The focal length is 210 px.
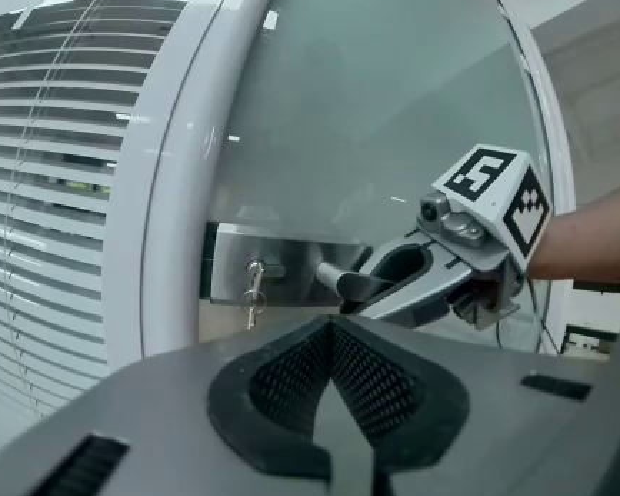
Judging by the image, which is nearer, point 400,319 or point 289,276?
point 400,319

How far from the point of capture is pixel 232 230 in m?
0.178

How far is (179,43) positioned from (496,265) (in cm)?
28.7

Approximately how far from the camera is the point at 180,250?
0.139m

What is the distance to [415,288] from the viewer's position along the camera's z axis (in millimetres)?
146

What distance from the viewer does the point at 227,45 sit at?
0.418 ft

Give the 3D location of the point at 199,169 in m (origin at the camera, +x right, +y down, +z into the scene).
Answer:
(-0.080, -0.053, 0.138)

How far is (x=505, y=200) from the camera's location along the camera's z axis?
10.5 centimetres

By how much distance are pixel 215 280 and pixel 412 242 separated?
0.175 metres

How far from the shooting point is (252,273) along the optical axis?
190 mm

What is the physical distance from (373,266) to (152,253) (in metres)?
0.172

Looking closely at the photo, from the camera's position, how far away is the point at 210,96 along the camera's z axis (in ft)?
0.428

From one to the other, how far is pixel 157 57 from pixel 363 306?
253 millimetres

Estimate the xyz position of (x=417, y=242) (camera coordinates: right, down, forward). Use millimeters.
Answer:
(95, -3, 178)

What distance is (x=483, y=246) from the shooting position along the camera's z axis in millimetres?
127

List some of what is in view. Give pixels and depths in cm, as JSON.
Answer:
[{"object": "key", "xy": [249, 300], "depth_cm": 19.3}, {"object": "steel lock plate", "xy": [260, 265], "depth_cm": 18.8}]

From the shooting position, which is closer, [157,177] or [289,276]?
[157,177]

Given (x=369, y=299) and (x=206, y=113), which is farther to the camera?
(x=369, y=299)
